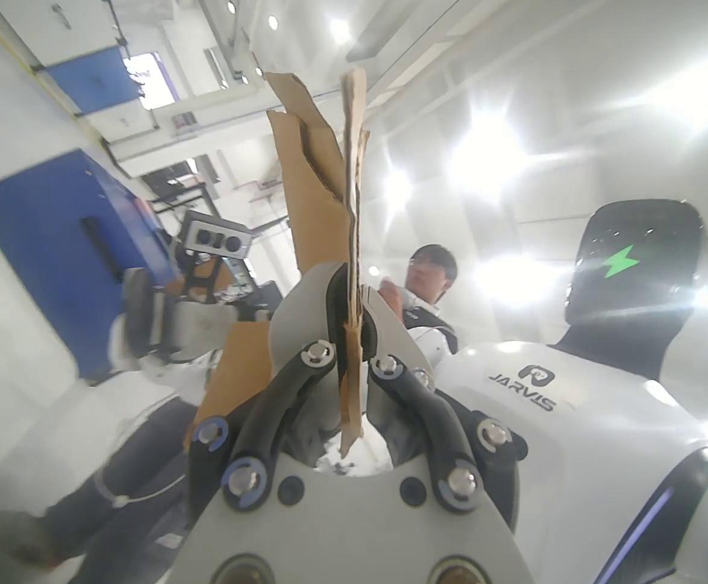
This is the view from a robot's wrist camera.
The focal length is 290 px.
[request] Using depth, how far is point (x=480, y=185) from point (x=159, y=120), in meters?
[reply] 6.14
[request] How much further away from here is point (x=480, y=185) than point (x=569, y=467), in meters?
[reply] 4.99
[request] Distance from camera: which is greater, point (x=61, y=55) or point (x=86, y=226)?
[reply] point (x=61, y=55)
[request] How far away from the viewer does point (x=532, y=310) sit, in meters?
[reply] 5.19
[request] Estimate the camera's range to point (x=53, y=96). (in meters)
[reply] 3.49
